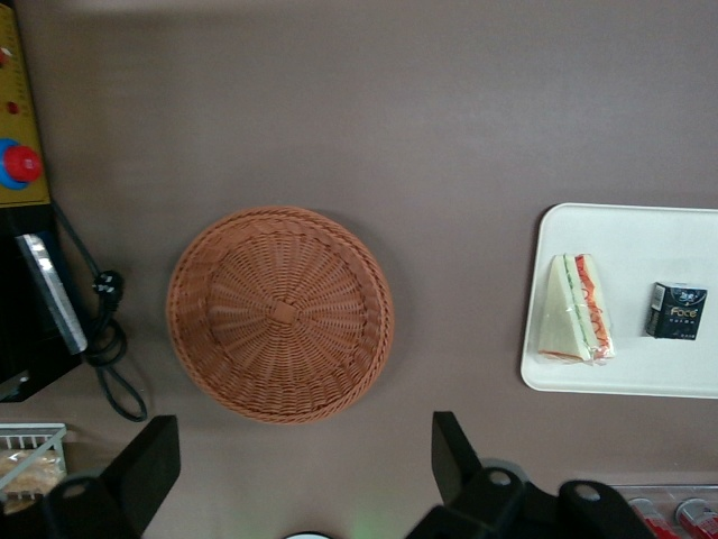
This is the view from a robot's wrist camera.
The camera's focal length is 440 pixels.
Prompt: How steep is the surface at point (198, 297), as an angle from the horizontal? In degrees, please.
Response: around 55 degrees

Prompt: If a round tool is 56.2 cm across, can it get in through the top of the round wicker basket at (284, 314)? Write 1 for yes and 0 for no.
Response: 0

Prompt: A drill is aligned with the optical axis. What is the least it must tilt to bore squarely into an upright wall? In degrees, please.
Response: around 78 degrees

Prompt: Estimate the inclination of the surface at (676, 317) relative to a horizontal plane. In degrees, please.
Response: around 3 degrees

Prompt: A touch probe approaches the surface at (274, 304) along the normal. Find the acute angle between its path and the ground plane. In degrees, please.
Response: around 86 degrees

